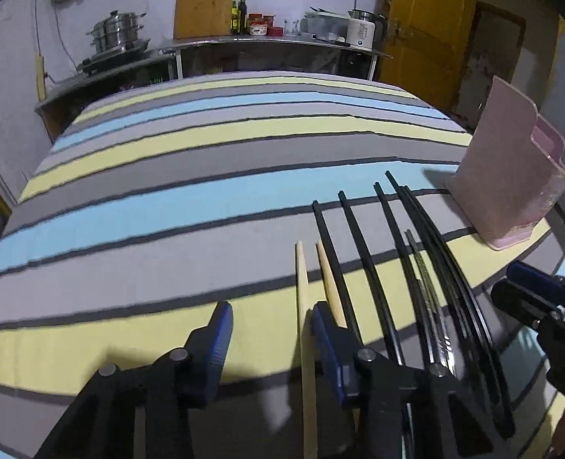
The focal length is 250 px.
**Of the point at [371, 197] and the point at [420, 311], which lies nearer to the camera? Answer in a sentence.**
Looking at the point at [371, 197] and the point at [420, 311], the camera sits closer to the point at [420, 311].

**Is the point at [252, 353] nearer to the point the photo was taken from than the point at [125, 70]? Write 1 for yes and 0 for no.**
1

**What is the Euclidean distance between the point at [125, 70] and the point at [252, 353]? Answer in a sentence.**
As the crow flies, the point at [125, 70] to the point at [252, 353] is 1169 mm.

